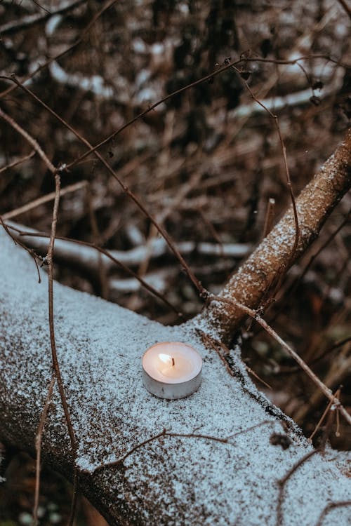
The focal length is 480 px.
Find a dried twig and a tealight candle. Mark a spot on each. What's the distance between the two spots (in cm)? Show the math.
Dried twig: pixel (179, 435), depth ~ 28.8 cm
Tealight candle: pixel (171, 369), depth ~ 31.5 cm
Gap across the image ~ 3.3 cm
Depth gap = 31.5 - 28.8 = 2.7 cm
Distance = sqrt(gap across the image**2 + depth gap**2) = sqrt(3.3**2 + 2.7**2) = 4.3 cm
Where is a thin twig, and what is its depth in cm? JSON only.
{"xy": [50, 308], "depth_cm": 32.3}
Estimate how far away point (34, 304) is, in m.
0.385
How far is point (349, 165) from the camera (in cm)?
36.3
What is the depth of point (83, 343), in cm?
35.2
